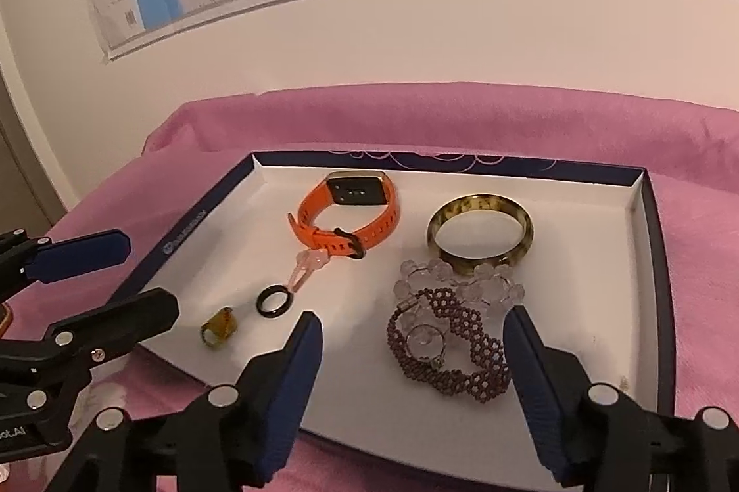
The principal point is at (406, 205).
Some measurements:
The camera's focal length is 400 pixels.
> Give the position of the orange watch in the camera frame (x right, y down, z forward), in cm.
(-4.6, -2.2, 27.4)
